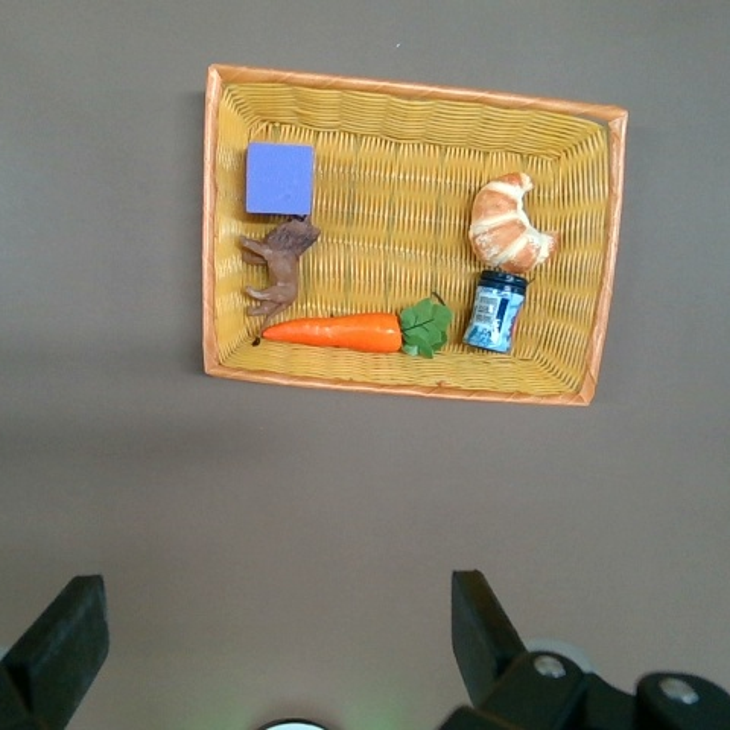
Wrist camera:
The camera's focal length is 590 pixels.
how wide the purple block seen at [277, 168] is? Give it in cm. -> Approximately 6.0 centimeters.
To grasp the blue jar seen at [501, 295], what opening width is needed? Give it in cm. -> I'd say 4.2 centimeters.
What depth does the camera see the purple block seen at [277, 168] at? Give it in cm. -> Close to 53.5 centimeters.
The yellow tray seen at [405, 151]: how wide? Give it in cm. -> roughly 39.6 centimeters
